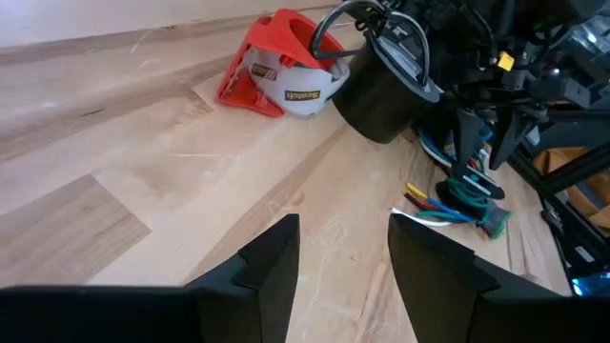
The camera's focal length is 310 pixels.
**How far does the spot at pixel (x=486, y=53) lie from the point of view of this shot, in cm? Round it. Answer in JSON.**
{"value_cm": 35}

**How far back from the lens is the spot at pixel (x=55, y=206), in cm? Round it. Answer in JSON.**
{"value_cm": 14}

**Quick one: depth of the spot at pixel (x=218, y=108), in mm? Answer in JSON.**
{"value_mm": 245}

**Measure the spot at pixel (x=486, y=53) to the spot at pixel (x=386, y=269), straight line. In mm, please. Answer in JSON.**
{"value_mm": 275}

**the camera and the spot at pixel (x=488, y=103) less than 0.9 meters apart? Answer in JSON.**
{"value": true}

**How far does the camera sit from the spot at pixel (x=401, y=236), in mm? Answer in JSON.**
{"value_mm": 89}

